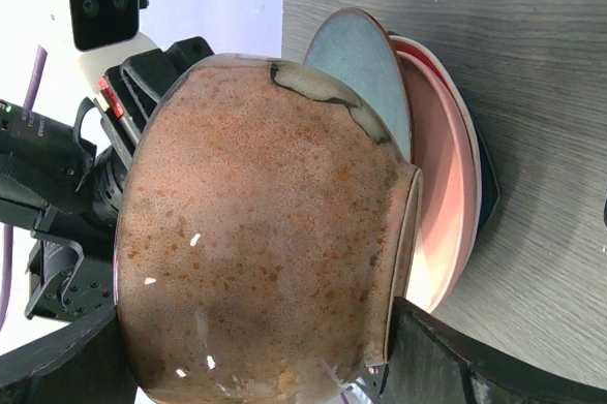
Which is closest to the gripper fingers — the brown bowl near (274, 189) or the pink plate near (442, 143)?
the brown bowl
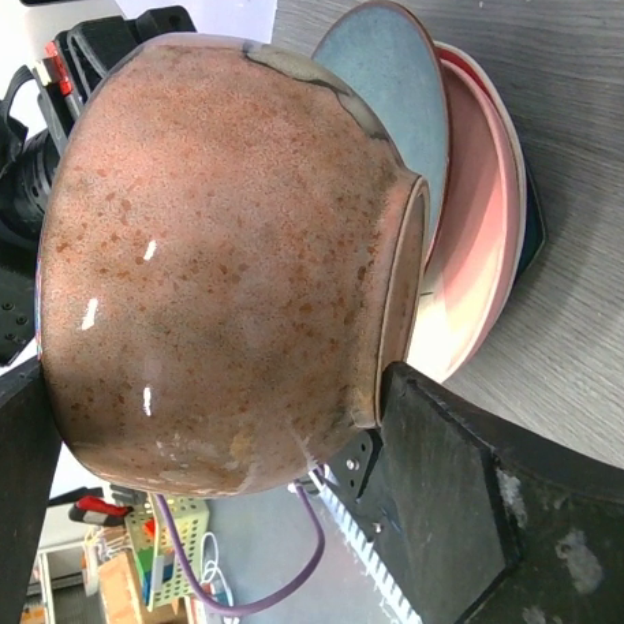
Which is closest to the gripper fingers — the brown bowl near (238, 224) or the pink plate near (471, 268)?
the brown bowl
